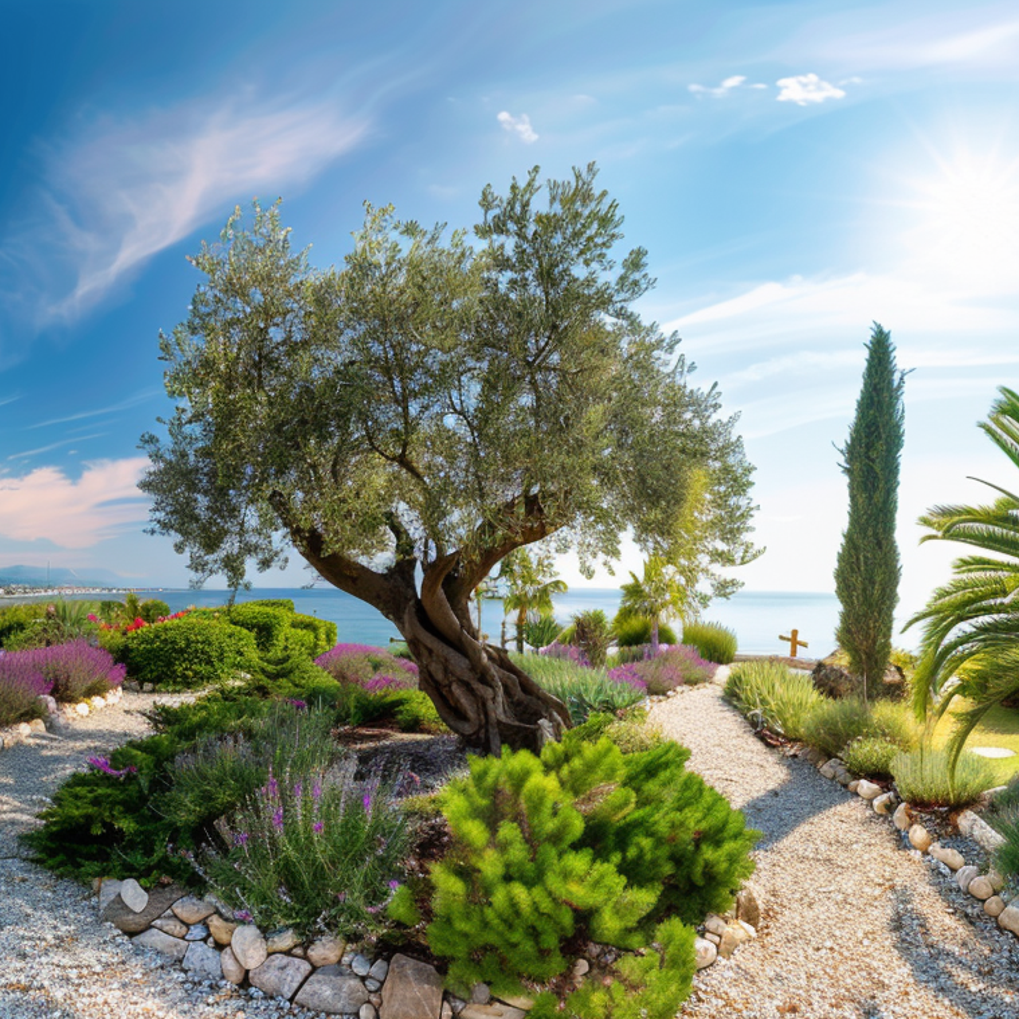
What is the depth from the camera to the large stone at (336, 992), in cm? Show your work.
Edges: (293, 999), (369, 999)
True span parallel to the image plane ≈ 37.2 cm
Apparent span = 369 − 293 = 76 px
Focal length ≈ 850 px
Distance from the camera = focal length × true span ÷ apparent span = 850 × 37.2 ÷ 76 = 416.1 cm
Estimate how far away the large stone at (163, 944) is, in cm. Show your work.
Edges: (137, 934), (185, 954)
True span parallel to the image plane ≈ 28.3 cm
Apparent span = √((185 − 137)² + (954 − 934)²) = 52 px
Distance from the camera = focal length × true span ÷ apparent span = 850 × 28.3 ÷ 52 = 462.6 cm
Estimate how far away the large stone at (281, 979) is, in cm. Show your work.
Edges: (299, 957), (271, 996)
True span parallel to the image plane ≈ 24.3 cm
Apparent span = √((299 − 271)² + (996 − 957)²) = 48 px
Distance from the camera = focal length × true span ÷ apparent span = 850 × 24.3 ÷ 48 = 430.3 cm
